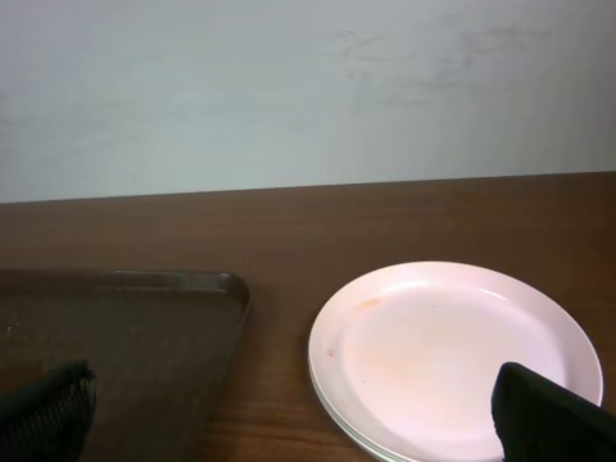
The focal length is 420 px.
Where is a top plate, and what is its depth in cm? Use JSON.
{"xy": [456, 353], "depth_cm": 31.2}
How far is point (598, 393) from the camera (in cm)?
25.1
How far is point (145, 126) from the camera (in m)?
0.617
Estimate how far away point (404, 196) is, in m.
0.563
